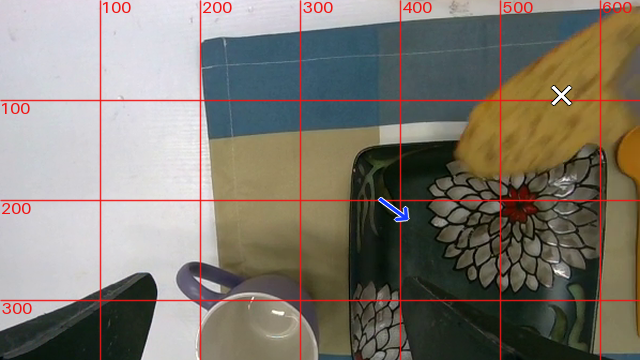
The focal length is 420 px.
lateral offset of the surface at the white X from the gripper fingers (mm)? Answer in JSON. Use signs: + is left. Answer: {"left_mm": -141}
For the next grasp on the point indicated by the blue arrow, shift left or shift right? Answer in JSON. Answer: {"estimate": "right"}
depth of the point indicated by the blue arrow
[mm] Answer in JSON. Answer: {"estimate_mm": 343}
